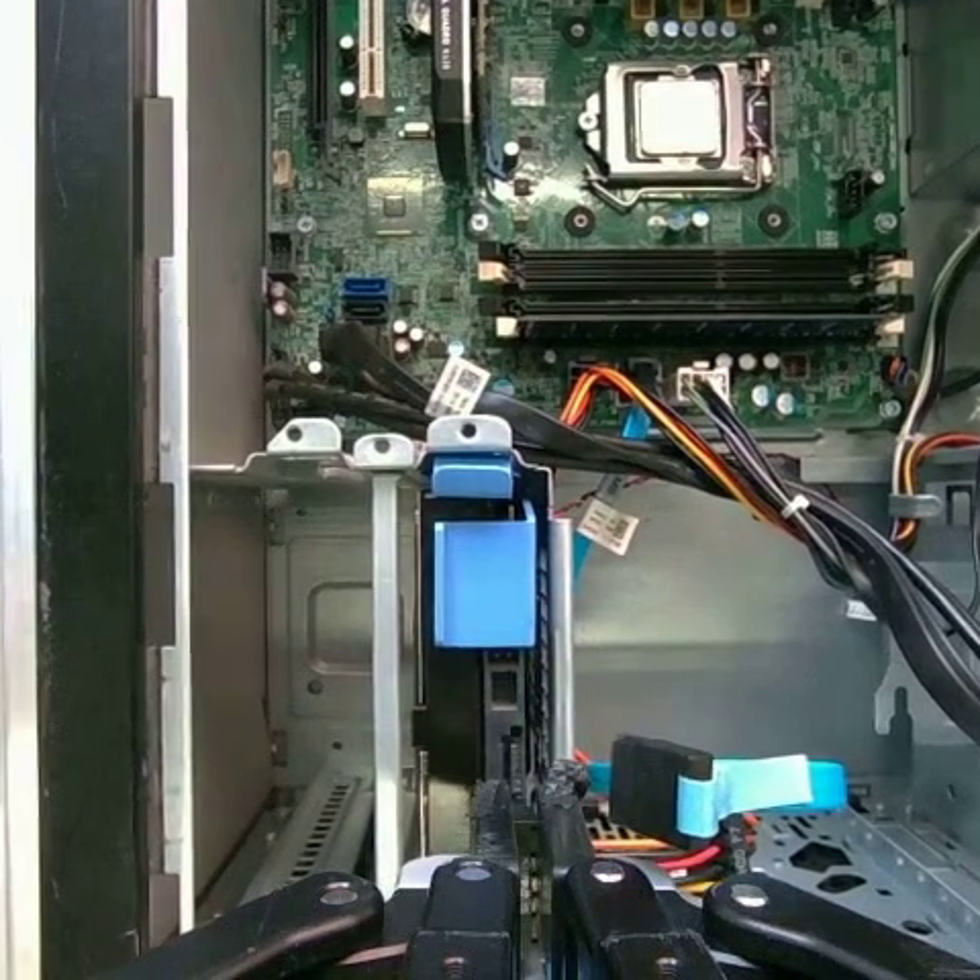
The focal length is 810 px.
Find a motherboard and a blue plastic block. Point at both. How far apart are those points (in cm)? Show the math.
Motherboard: pixel (537, 188), depth ≈ 30.9 cm
Blue plastic block: pixel (482, 556), depth ≈ 16.7 cm
Gap across the image ≈ 13.3 cm
Depth gap = 30.9 − 16.7 = 14.2 cm
Total distance = √(gap across the image² + depth gap²) = √(13.3² + 14.2²) = 19.5 cm
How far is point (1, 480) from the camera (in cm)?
32.4
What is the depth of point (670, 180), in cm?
30.7
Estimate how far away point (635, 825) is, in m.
0.126
